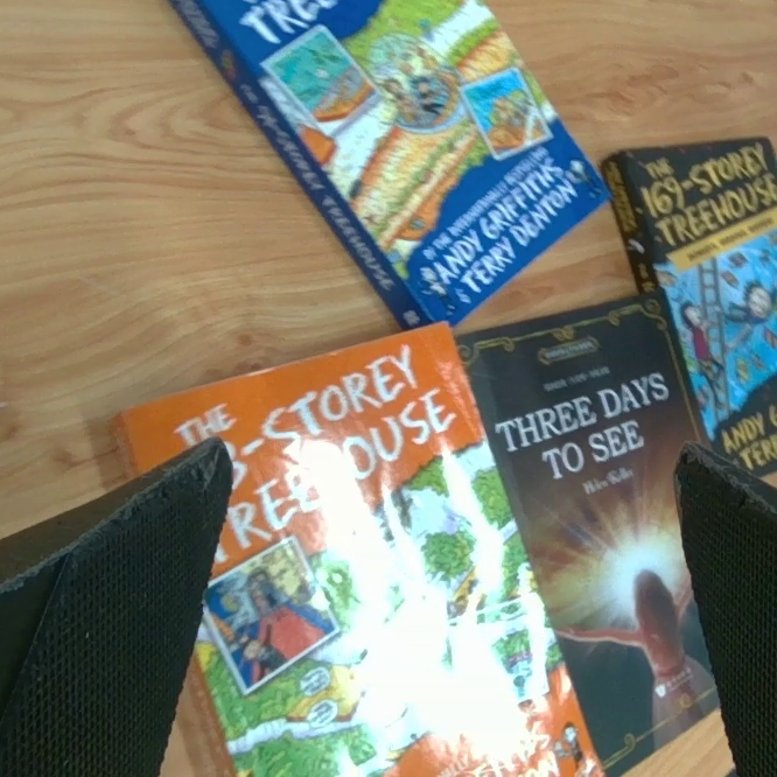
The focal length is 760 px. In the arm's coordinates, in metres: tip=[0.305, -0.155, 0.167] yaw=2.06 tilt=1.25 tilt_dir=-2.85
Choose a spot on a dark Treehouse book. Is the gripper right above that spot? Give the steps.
Dark Treehouse book: at (705, 212)
Going straight down, the gripper lands at: (231, 530)
Gap right in the image ≈ 0.250 m
Gap up in the image ≈ 0.198 m
Image right, in the arm's axes = (cos(yaw), sin(yaw)) = (cos(2.06), sin(2.06)) = (-0.470, 0.883)
Image up, in the arm's axes = (-sin(yaw), cos(yaw)) = (-0.883, -0.470)
Move = gap right × image right + gap up × image up = 0.250 × (-0.470, 0.883) + 0.198 × (-0.883, -0.470) = (-0.292, 0.128) m
Target = tip + move = (0.305, -0.155) + (-0.292, 0.128) = (0.013, -0.027) m
Distance to move = √((-0.292)² + 0.128²) = 0.319 m
Lined up (within 0.02 m)? 0.319 ≥ 0.02, so no
